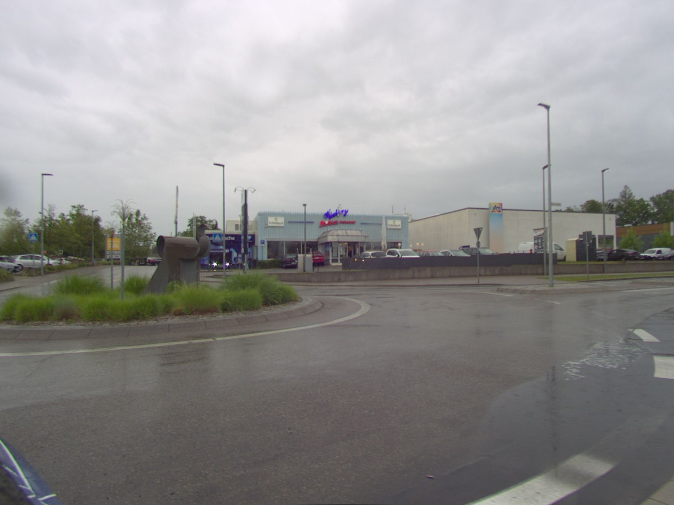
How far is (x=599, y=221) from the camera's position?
180ft

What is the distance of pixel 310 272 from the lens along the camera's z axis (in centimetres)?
2818

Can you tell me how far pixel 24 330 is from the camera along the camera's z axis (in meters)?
8.96

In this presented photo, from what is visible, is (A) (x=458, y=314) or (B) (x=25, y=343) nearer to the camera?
(B) (x=25, y=343)

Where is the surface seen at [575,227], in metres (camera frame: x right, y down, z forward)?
(30.79, -3.23, 53.66)

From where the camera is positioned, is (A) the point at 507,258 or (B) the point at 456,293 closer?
(B) the point at 456,293

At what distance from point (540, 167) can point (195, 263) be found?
609 inches

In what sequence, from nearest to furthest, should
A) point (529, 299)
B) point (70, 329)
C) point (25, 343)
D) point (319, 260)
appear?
point (25, 343), point (70, 329), point (529, 299), point (319, 260)

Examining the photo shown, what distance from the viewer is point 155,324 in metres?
9.58

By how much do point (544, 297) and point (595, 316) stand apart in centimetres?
440

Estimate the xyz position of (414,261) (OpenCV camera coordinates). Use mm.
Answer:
(5549, 658, 30078)

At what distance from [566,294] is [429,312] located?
22.4ft

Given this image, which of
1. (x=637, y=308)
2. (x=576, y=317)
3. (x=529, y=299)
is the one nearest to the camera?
(x=576, y=317)

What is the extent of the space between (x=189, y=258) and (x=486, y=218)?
4280 centimetres

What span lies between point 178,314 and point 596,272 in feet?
91.5

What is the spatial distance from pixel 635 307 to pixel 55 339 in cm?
1398

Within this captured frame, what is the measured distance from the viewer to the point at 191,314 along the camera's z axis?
33.0ft

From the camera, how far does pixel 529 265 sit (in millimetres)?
32172

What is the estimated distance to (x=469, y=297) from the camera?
1469 cm

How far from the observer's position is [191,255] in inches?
549

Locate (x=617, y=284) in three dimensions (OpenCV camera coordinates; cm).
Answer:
(1213, 136, 1791)

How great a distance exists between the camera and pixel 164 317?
9.78m

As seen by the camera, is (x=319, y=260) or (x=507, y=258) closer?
(x=507, y=258)
